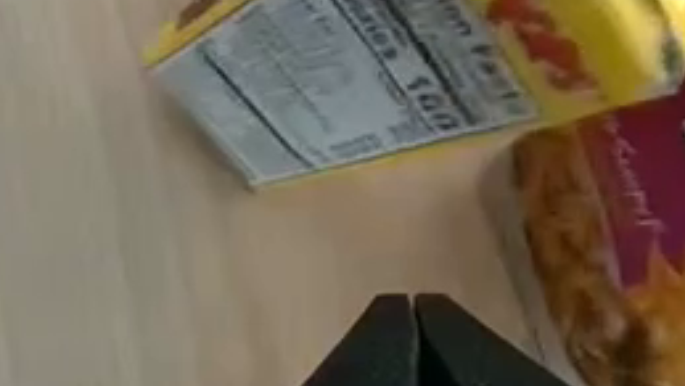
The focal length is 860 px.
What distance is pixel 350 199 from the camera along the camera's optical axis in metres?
0.210

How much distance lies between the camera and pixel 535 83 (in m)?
0.116

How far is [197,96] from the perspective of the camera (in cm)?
17.9

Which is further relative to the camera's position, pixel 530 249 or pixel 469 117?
pixel 530 249

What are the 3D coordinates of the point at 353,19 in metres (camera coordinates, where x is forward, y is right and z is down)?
(0.131, 0.002, -0.026)

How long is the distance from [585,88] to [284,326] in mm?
105

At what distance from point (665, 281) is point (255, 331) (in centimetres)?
8.8

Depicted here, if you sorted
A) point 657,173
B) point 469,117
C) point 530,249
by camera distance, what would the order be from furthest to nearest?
point 530,249
point 657,173
point 469,117

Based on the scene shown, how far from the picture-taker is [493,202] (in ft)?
0.702

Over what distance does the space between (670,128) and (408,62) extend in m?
0.054

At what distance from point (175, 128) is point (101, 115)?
0.018 m

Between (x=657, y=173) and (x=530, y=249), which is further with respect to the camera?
(x=530, y=249)

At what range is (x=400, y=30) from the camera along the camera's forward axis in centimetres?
12.6

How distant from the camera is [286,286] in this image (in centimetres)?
19.9

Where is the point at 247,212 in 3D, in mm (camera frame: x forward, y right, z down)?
(203, -22, 5)

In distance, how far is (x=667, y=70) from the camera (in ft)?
0.338

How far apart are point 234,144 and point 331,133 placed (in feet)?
0.119

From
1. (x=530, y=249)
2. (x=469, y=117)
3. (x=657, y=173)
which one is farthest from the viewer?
(x=530, y=249)

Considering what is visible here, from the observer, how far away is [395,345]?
8.8 centimetres

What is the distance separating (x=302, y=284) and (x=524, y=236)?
0.173 ft

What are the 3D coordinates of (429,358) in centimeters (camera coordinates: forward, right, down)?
(8.7, 0.9, 1.7)

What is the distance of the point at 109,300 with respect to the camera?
0.617 feet
